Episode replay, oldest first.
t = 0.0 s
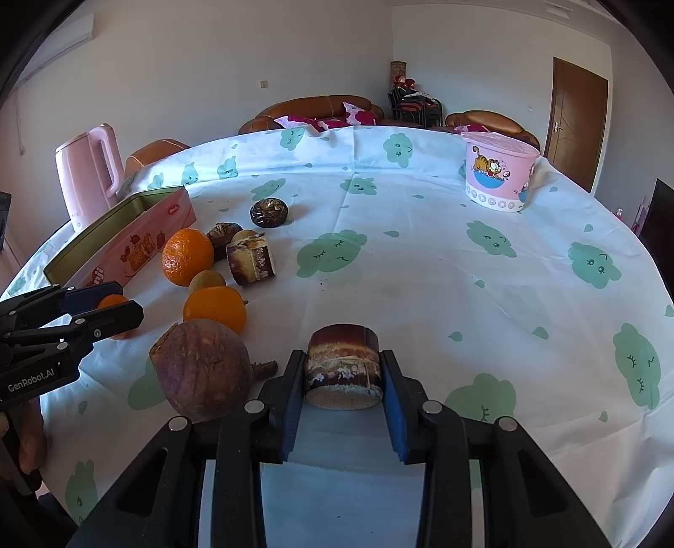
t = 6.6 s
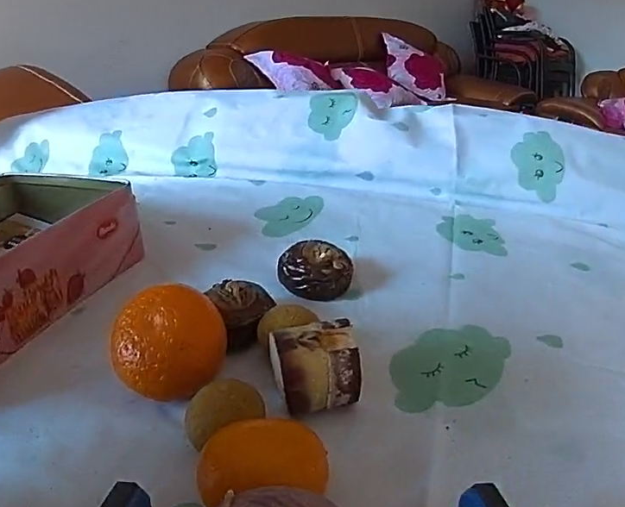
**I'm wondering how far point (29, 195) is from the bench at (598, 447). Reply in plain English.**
Around 39.1 cm.

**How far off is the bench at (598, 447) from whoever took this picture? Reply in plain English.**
Looks like 17.2 cm.

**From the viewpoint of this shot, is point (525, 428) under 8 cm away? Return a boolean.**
false

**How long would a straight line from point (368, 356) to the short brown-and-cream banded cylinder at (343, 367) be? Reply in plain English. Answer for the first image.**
About 1.2 cm, straight-line.

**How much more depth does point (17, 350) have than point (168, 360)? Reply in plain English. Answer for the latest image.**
4.8 cm farther.

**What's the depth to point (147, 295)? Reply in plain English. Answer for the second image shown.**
It's about 20.0 cm away.

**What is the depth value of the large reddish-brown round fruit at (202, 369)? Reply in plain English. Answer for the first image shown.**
Estimated at 8.6 cm.

